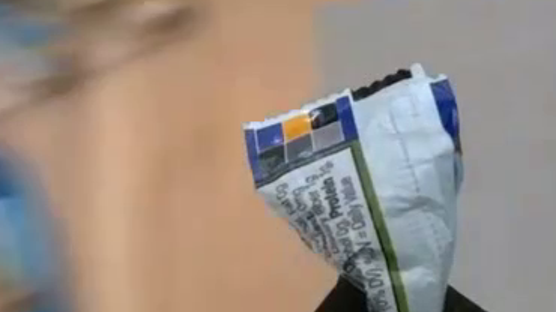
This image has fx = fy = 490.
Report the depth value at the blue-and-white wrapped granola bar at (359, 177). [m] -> It's 0.084 metres away.
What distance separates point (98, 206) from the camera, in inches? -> Around 12.5 inches.
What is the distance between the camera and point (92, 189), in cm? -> Point (92, 189) sits about 32.3 centimetres away.
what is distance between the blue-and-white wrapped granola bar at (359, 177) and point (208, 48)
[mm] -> Straight line: 267 millimetres.
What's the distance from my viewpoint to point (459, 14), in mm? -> Maybe 302 millimetres.
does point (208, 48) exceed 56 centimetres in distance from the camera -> Nope
